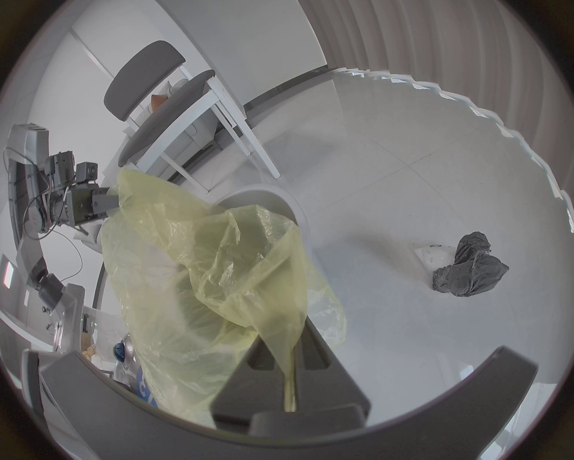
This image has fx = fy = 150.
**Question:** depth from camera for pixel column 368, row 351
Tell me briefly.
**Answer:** I'd estimate 23.5 cm.

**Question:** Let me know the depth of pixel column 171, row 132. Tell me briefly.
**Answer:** 32.5 cm or so.

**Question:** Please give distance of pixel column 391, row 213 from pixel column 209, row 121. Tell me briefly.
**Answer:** Just about 138.0 cm.

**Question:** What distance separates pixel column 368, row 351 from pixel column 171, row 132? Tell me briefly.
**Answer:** Best guess: 71.3 cm.

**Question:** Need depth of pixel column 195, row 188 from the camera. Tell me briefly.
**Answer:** 97.6 cm or so.

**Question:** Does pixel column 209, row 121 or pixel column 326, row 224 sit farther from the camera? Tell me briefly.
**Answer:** The farther one is pixel column 209, row 121.

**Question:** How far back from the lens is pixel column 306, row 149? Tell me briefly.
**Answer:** Approximately 63.4 cm.

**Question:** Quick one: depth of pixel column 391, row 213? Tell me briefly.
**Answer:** 35.0 cm.

